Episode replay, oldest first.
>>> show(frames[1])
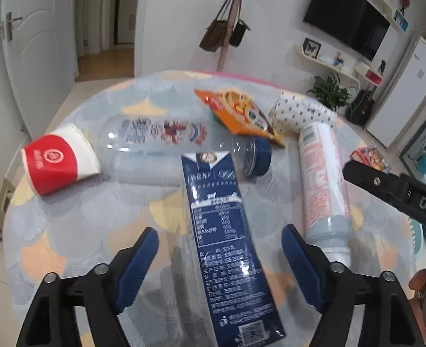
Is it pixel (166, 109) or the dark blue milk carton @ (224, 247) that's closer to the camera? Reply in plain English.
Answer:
Comparing how far pixel (166, 109) and the dark blue milk carton @ (224, 247) are from the camera, the nearer is the dark blue milk carton @ (224, 247).
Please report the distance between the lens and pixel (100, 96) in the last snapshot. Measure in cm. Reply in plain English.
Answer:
Looking through the camera, pixel (100, 96) in the last snapshot is about 25.1 centimetres away.
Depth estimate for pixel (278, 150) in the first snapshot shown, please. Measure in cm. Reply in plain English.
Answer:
The depth of pixel (278, 150) in the first snapshot shown is 24.0 centimetres.
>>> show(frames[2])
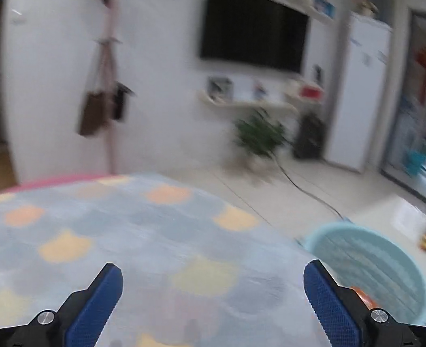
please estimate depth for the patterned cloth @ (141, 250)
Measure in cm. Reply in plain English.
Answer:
The patterned cloth @ (141, 250) appears at a camera distance of 22.2 centimetres.
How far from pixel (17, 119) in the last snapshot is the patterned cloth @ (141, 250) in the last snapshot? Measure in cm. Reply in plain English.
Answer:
A straight line from the patterned cloth @ (141, 250) in the last snapshot to pixel (17, 119) in the last snapshot would be 161.0 centimetres long.
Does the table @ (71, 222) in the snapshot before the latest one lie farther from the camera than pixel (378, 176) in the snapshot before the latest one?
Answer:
Yes
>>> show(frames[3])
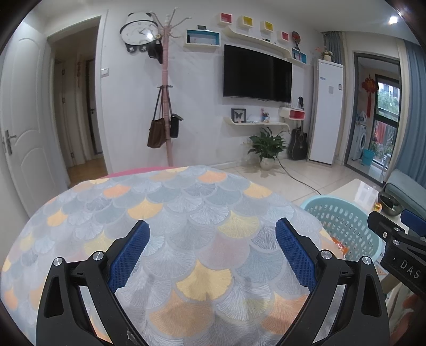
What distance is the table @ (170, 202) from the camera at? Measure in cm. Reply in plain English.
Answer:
The table @ (170, 202) lies at roughly 26.0 centimetres from the camera.
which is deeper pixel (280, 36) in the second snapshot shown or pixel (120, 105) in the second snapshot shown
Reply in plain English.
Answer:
Measured from the camera, the farther of pixel (280, 36) in the second snapshot shown and pixel (120, 105) in the second snapshot shown is pixel (280, 36) in the second snapshot shown.
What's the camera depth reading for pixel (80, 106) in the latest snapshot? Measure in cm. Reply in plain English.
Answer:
The distance from the camera to pixel (80, 106) in the latest snapshot comes out to 199.6 centimetres.
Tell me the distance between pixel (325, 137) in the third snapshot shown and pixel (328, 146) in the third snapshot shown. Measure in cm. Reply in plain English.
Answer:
The segment joining pixel (325, 137) in the third snapshot shown and pixel (328, 146) in the third snapshot shown has a length of 15.6 centimetres.
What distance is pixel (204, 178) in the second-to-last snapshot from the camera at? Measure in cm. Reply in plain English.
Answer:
The distance from the camera to pixel (204, 178) in the second-to-last snapshot comes out to 194.0 centimetres.
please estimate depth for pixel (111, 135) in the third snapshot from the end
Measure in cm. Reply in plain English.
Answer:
Pixel (111, 135) in the third snapshot from the end sits 15.5 centimetres from the camera.
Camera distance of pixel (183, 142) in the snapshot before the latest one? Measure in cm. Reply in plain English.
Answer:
The distance from the camera to pixel (183, 142) in the snapshot before the latest one comes out to 190.7 centimetres.
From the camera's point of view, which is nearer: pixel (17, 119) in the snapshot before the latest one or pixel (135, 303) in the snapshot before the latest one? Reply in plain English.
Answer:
Weighing pixel (17, 119) in the snapshot before the latest one against pixel (135, 303) in the snapshot before the latest one for camera distance, the nearer is pixel (135, 303) in the snapshot before the latest one.
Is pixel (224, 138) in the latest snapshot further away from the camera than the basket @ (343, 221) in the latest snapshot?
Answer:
Yes
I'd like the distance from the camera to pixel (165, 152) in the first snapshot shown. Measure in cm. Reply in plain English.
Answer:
The distance between the lens and pixel (165, 152) in the first snapshot shown is 15.6 centimetres.
